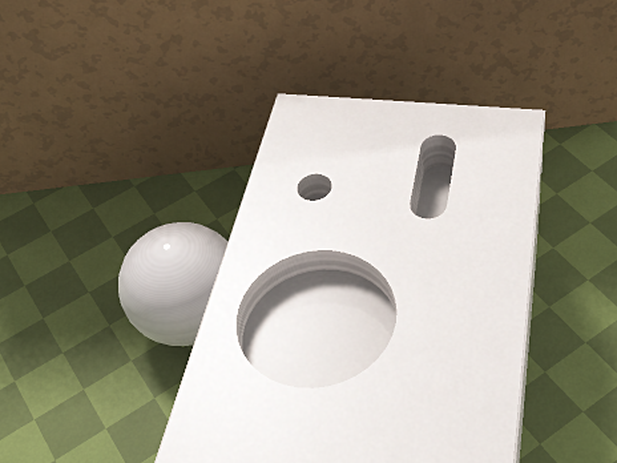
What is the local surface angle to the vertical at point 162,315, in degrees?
25

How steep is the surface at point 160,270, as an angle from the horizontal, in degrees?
23

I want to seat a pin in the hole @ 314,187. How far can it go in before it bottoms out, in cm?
0.8

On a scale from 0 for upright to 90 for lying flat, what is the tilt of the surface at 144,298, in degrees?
39

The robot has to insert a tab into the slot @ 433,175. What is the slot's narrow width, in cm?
0.9

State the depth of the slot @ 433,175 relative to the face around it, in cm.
1.1

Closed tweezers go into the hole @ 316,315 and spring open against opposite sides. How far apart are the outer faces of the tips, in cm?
3.4

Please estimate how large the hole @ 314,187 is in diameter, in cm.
0.8

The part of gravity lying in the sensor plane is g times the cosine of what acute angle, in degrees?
51

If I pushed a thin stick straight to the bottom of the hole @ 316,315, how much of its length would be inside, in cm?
0.7

